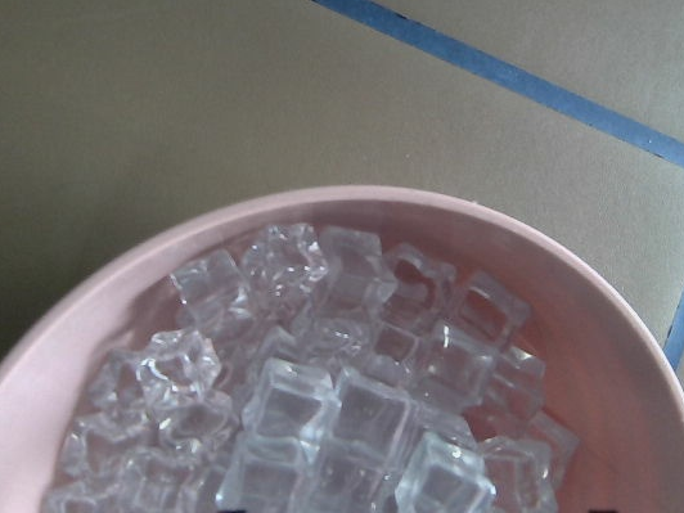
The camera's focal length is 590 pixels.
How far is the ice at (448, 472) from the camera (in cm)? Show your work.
Real span ≈ 2.5 cm
Edges: (404, 472), (484, 472)
Apparent span = 484 - 404 = 80 px
Distance from the camera = focal length · real span / apparent span = 590 · 2.5 / 80 = 18.4 cm
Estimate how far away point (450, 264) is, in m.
0.20
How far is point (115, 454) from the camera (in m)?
0.19
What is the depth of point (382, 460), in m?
0.19
